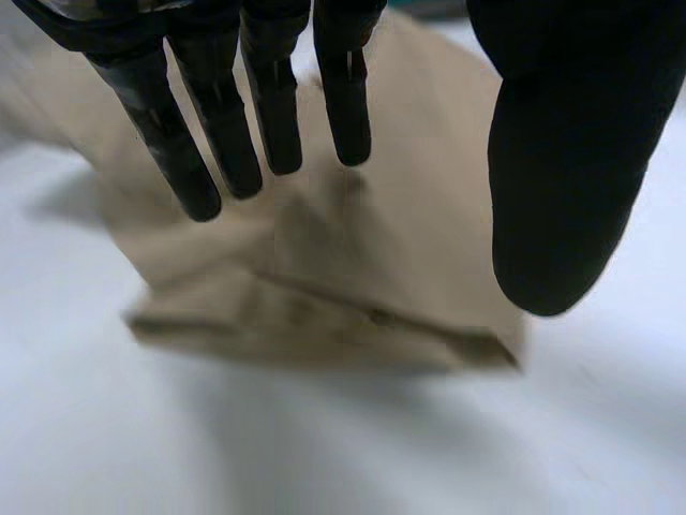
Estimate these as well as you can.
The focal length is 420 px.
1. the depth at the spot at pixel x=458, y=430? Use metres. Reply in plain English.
In camera coordinates, the spot at pixel x=458, y=430 has a depth of 0.284m.
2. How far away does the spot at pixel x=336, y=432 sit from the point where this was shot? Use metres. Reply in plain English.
Relative to the camera, the spot at pixel x=336, y=432 sits at a depth of 0.290m.
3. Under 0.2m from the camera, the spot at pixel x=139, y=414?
No
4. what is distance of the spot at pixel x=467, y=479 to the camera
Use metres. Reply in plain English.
By my estimate, the spot at pixel x=467, y=479 is 0.262m from the camera.
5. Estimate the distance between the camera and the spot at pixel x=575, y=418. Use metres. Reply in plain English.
Along the camera's viewing axis, the spot at pixel x=575, y=418 is 0.281m out.
